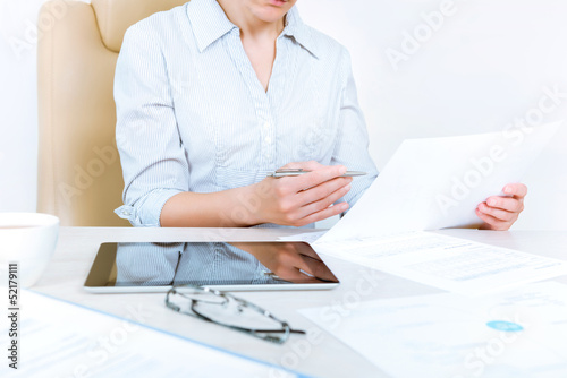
> Which is more close to camera, the white paper document near (441, 181) or the eyeglasses? Reply in plain English.
For the white paper document near (441, 181) versus the eyeglasses, closer to the camera is the eyeglasses.
> Which is more close to camera, the black tablet or the shirt cuff? Reply in plain English.
For the black tablet versus the shirt cuff, closer to the camera is the black tablet.
> Which is more close to camera, point (485, 95) or the shirt sleeve near (146, 129)? Reply in plain English.
For point (485, 95) versus the shirt sleeve near (146, 129), closer to the camera is the shirt sleeve near (146, 129).
